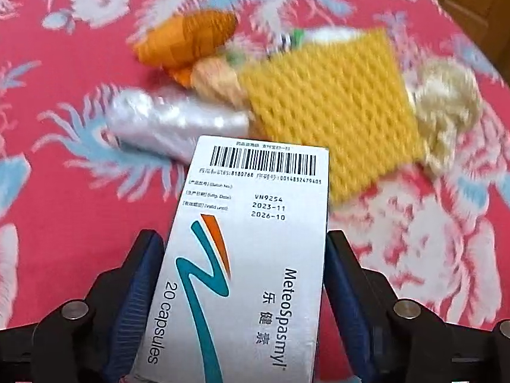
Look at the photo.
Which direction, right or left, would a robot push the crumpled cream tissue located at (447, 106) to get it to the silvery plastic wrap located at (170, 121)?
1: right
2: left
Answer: 2
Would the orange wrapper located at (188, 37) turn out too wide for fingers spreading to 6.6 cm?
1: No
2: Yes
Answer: 1
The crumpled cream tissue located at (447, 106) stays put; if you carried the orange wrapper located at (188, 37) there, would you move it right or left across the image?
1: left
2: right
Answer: 2
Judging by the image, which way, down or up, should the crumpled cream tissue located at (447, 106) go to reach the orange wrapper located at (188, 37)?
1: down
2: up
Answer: 2
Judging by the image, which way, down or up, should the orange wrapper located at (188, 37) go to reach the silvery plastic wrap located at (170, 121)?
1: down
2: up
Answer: 1
